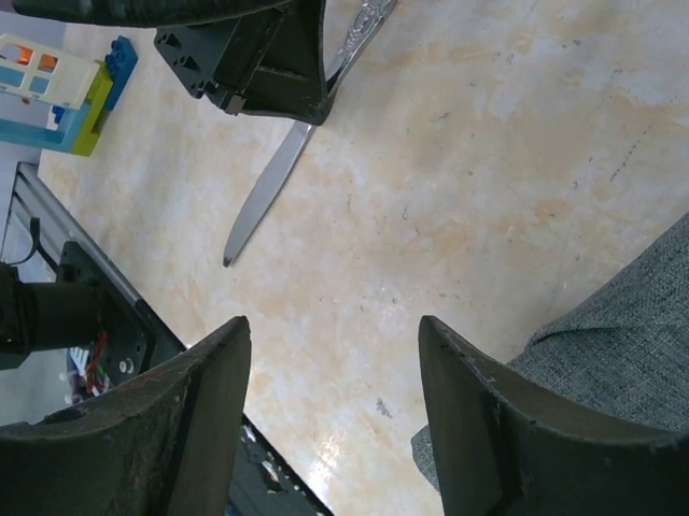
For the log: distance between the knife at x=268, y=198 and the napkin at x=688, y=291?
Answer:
approx. 239 millimetres
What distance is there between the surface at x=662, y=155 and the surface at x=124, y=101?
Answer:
approx. 441 millimetres
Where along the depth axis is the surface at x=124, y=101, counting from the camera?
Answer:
approx. 444 millimetres
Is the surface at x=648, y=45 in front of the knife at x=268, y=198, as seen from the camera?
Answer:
yes
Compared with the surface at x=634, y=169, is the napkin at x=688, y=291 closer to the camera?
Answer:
yes
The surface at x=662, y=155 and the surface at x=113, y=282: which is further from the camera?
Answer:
the surface at x=113, y=282
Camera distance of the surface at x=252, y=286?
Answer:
approx. 323 millimetres
